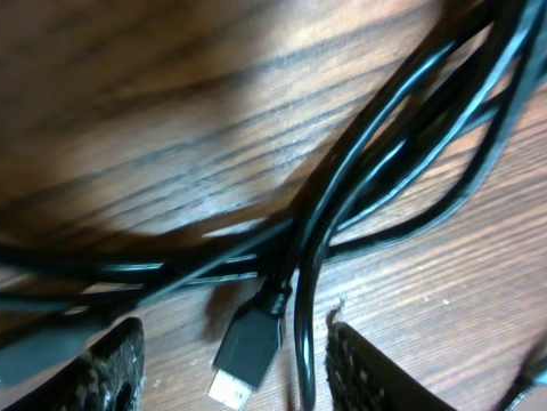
(1) Tell me how far into the scene the surface at 143,78 sits, measured from the camera. [cm] Digits only.
Solution: 7.2
(2) Tell me how far into the scene the surface at 508,321 sits, measured from the camera. [cm] Digits only.
Solution: 16.5
(3) Tell me how far into the scene the surface at 472,227 sits, measured from the camera. [cm] Digits only.
Solution: 12.4
(4) Tell me how far into the scene the surface at 13,152 sits, measured from the camera. [cm] Digits only.
Solution: 7.3
(5) Tell me how far into the scene the surface at 35,345 sits, measured from the camera. [cm] Digits only.
Solution: 10.3
(6) Tell me how far into the scene the surface at 523,154 sits, measured from the camera. [cm] Digits only.
Solution: 11.2
